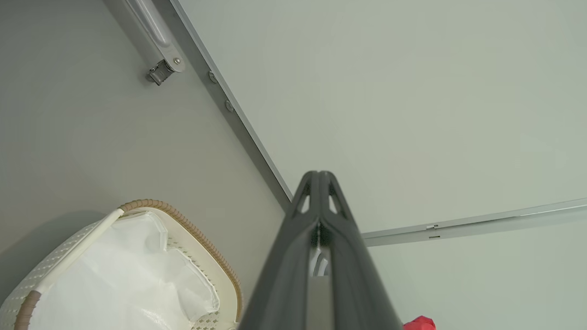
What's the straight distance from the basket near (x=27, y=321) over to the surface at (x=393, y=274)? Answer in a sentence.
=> The estimated distance from the surface at (x=393, y=274) to the basket near (x=27, y=321) is 40.7 inches.
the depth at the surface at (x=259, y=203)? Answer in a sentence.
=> From the lens, the surface at (x=259, y=203) is about 33.6 inches away.
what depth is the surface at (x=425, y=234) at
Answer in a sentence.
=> The distance from the camera to the surface at (x=425, y=234) is 34.0 inches.
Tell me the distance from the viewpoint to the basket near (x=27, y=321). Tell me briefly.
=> The scene depth at the basket near (x=27, y=321) is 9.5 inches.
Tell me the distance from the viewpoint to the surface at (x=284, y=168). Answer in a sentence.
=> Seen from the camera, the surface at (x=284, y=168) lies at a depth of 33.1 inches.
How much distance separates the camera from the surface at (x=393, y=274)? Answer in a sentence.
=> From where the picture was taken, the surface at (x=393, y=274) is about 39.7 inches away.
